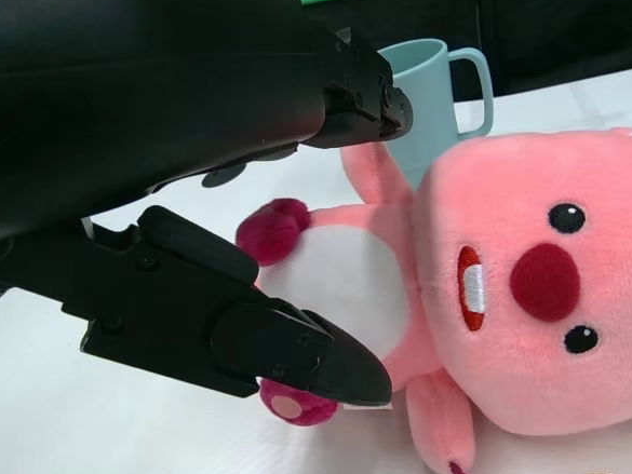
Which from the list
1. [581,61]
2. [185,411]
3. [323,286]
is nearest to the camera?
[323,286]

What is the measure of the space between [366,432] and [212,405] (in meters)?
0.090

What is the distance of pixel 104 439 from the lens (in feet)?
0.784

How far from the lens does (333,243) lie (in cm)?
16.0

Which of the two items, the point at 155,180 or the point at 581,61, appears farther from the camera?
the point at 581,61

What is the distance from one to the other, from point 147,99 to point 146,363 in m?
0.051

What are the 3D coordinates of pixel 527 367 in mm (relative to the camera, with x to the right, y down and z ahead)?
(67, 41, 131)

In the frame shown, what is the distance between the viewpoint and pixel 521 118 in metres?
0.383

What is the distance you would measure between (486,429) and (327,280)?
0.098 meters

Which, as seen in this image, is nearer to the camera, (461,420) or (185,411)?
(461,420)

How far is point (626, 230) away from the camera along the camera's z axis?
0.124m

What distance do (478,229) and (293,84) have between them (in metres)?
0.082

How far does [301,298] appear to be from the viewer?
0.159 metres

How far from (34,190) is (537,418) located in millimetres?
154

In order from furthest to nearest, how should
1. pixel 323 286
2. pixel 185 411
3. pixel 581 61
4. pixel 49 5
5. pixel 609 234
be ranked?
pixel 581 61 > pixel 185 411 > pixel 323 286 > pixel 609 234 > pixel 49 5

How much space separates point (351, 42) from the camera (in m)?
0.122

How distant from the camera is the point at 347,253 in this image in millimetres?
158

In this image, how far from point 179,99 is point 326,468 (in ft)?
0.575

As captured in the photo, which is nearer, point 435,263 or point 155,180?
point 155,180

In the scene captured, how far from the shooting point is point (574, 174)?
136 mm

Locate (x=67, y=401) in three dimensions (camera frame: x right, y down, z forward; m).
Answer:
(-0.157, 0.104, 0.274)

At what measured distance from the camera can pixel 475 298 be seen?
0.134 m

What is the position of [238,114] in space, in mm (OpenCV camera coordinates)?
(-13, -21, 75)
